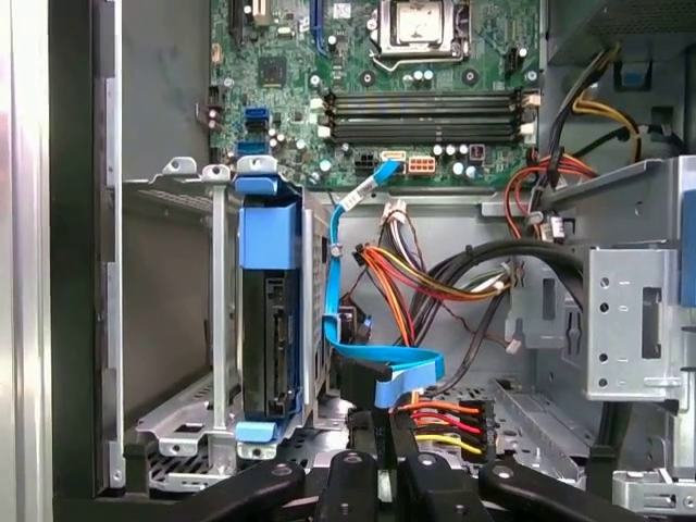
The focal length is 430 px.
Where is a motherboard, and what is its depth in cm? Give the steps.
Position in the image: (337, 87)
Opposite edges: (209, 95), (537, 95)
Span in the image = 537 − 209 = 328 px
Real span ≈ 24.1 cm
Depth = focal length × real span ÷ span in the image = 430 × 24.1 ÷ 328 = 31.6 cm
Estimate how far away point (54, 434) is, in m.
0.176
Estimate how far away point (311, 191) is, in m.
0.333
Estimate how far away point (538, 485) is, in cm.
10.3
